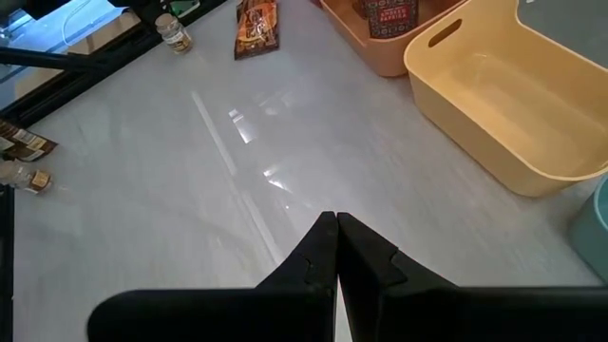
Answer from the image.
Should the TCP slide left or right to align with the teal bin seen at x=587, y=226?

Hmm, right.

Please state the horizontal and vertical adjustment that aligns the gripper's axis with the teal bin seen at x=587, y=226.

Move 20.7 centimeters right and 6.8 centimeters down.

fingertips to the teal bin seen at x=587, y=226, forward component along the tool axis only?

About 11.3 centimeters.

